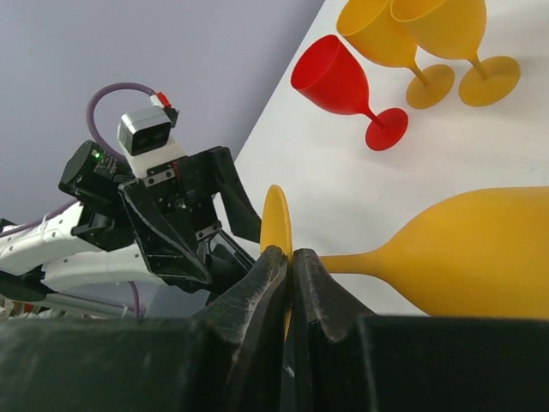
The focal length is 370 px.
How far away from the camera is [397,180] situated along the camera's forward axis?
1.665 ft

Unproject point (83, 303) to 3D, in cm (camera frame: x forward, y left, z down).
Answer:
(84.8, 42.4, 21.7)

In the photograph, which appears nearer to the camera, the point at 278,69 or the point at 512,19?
the point at 512,19

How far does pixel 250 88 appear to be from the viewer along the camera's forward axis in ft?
3.027

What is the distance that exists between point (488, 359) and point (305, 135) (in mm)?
705

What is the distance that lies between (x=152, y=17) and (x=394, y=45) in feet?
1.812

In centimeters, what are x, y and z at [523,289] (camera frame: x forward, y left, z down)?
(16.1, -11.4, 3.8)

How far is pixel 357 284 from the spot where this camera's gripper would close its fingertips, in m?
0.368

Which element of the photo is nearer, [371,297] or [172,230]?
[172,230]

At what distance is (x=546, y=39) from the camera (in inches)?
16.41

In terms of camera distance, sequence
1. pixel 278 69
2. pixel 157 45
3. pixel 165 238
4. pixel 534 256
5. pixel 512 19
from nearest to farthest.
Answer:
1. pixel 534 256
2. pixel 165 238
3. pixel 512 19
4. pixel 157 45
5. pixel 278 69

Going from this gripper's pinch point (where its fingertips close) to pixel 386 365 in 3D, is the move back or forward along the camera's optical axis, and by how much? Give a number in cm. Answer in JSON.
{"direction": "back", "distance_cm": 11.6}

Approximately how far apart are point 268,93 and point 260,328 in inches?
36.61

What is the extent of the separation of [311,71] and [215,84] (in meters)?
0.447

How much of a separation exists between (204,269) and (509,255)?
0.257 metres

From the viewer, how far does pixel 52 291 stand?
2.117 ft

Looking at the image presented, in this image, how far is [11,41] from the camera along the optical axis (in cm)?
68.1

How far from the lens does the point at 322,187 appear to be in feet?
2.042

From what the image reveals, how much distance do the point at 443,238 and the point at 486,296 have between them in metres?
0.033

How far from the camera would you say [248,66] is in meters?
0.901

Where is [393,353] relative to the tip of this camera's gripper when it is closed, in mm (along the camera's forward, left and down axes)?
(-116, -4, -4)

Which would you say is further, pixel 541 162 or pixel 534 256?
pixel 541 162

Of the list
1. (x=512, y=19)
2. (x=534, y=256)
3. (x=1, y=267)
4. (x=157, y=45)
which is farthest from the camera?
(x=157, y=45)

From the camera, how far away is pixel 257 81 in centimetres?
92.6

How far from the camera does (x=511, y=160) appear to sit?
39.6 centimetres

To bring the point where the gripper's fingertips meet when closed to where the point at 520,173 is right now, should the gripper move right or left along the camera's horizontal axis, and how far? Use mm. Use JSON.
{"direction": "right", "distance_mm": 261}

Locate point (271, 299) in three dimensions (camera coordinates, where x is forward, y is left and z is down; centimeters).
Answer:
(9.3, 0.1, 2.3)
